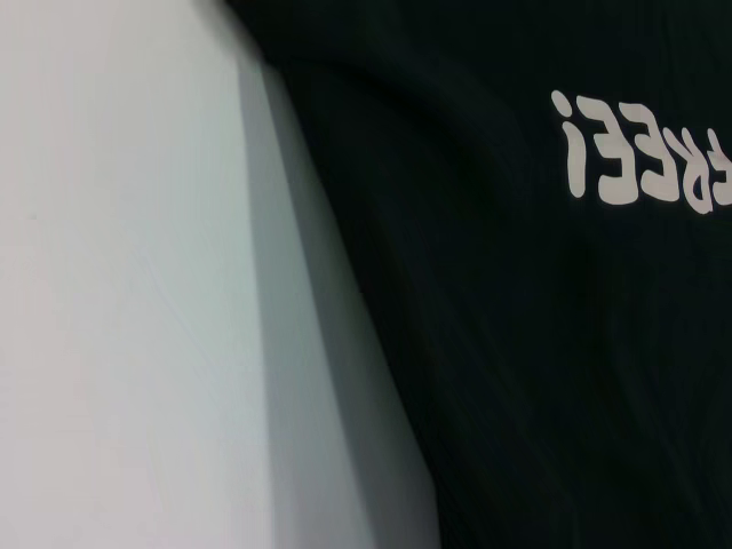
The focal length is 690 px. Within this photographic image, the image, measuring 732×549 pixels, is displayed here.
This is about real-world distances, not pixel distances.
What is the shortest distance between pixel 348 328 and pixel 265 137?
0.210 ft

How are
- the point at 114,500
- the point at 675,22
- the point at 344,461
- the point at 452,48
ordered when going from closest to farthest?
the point at 114,500, the point at 344,461, the point at 452,48, the point at 675,22

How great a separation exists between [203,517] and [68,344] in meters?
0.051

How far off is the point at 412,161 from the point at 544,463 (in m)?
0.110

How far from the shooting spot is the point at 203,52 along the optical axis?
0.210 m

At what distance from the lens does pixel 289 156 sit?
0.218 metres

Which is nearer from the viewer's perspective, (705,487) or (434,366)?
(434,366)

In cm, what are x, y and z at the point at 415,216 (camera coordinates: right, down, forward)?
(1.9, -2.0, 22.8)

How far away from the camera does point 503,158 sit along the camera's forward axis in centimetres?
26.4

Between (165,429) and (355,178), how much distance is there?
0.096 metres

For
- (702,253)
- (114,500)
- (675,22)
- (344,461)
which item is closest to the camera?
(114,500)

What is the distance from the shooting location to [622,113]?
34.4cm

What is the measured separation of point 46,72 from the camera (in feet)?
0.582

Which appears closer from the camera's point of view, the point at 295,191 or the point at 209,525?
the point at 209,525

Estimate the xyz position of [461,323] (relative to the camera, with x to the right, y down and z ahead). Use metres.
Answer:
(0.034, 0.015, 0.230)

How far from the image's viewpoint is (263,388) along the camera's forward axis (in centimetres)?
18.7

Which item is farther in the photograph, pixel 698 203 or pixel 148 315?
pixel 698 203

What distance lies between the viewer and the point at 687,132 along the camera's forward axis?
386 mm

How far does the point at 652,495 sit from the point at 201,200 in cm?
20.2

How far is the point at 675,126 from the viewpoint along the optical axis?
0.378m

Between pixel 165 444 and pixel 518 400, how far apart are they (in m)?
0.123

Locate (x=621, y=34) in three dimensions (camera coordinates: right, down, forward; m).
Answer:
(0.141, -0.130, 0.376)

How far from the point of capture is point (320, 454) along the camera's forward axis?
7.55 inches
